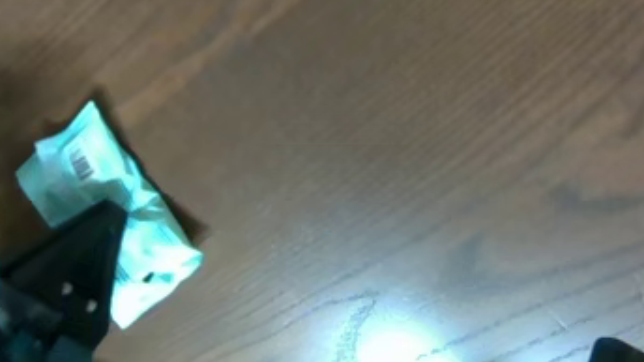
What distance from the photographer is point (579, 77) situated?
14.13 inches

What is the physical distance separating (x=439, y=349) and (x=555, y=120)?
156mm

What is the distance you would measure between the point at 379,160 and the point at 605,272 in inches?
5.80

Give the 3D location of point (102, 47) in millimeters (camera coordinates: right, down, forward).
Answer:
(-147, -89, 392)

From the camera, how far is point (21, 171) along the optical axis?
402 millimetres

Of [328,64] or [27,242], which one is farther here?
[27,242]

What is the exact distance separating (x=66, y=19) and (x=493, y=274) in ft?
1.053

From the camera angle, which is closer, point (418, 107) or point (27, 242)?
point (418, 107)

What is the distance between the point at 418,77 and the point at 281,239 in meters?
0.132

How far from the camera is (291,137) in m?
0.385

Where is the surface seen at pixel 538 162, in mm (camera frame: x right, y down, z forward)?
(126, -11, 368)

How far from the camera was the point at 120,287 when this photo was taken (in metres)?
0.391

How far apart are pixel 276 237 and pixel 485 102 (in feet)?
0.503

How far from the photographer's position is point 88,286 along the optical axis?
364 millimetres

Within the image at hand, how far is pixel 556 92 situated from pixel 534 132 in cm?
2.5

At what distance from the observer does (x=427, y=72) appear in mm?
369

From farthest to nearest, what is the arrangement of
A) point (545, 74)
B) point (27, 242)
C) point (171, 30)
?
point (27, 242) > point (171, 30) > point (545, 74)

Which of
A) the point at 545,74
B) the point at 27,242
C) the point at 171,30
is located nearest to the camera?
the point at 545,74

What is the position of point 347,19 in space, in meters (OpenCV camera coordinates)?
(0.015, -0.098, 0.370)

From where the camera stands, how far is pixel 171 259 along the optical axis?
1.265 feet

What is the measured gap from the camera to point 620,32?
35.3 centimetres

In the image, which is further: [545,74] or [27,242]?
[27,242]

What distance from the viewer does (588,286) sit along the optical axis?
37.5 centimetres
